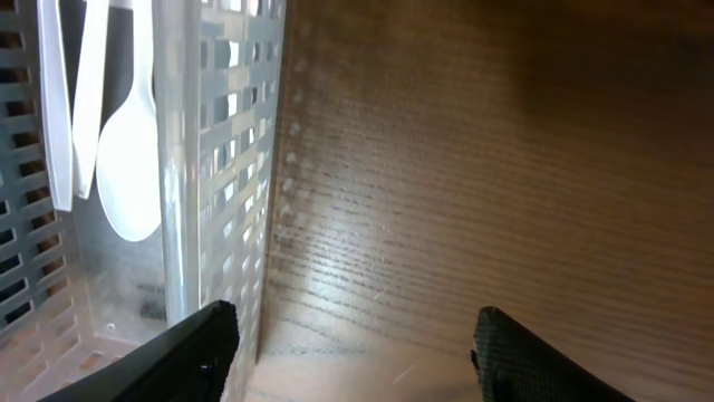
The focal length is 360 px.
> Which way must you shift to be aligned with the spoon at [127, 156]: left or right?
left
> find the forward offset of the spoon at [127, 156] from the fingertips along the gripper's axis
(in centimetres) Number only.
9.0
